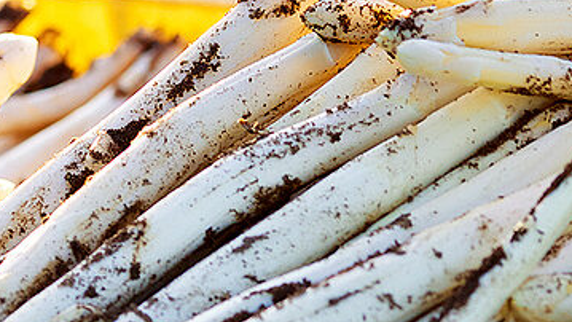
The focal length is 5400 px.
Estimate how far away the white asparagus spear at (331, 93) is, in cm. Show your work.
Edge pixels: (278, 130), (379, 49)
Real span ≈ 4.5 cm
Span in the image = √((379 - 278)² + (130 - 49)²) = 129 px
Distance = focal length × real span / span in the image = 5400 × 4.5 / 129 = 188.4 cm
